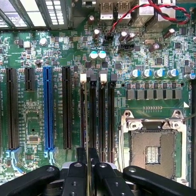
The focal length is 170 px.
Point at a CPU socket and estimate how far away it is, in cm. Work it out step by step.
Location: (153, 150)
Edge pixels: (119, 147), (186, 147)
Span in the image = 186 − 119 = 67 px
Actual span ≈ 7.8 cm
Distance from the camera = focal length × actual span / span in the image = 170 × 7.8 / 67 = 19.8 cm
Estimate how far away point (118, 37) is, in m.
0.18
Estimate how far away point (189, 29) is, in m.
0.19
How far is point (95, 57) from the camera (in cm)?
18.1
